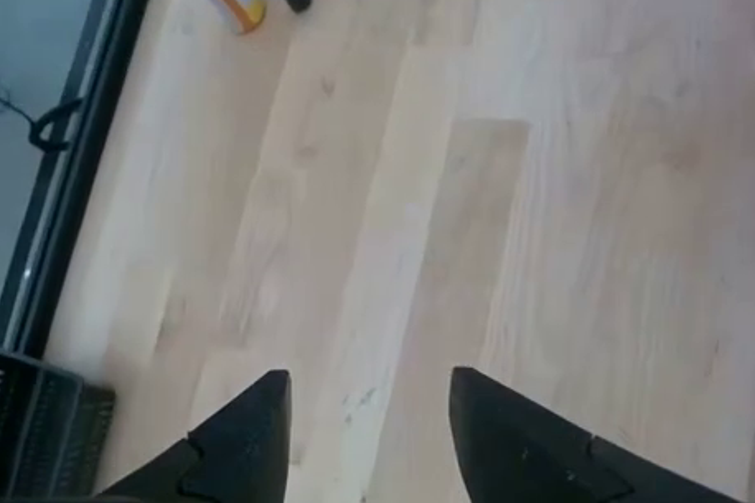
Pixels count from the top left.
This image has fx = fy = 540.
[request] Calculate the end-effector-frame translation, excluding approach, that aligns the gripper with the black basket at pixel (x=37, y=414). Reply in plain English.
[reply] Correction is 24.3 cm to the left and 18.8 cm down.
[request] Is the black basket at pixel (x=37, y=414) beyond where the jaws end up after a 20 cm advance along their pointing direction? True or false?
[reply] true
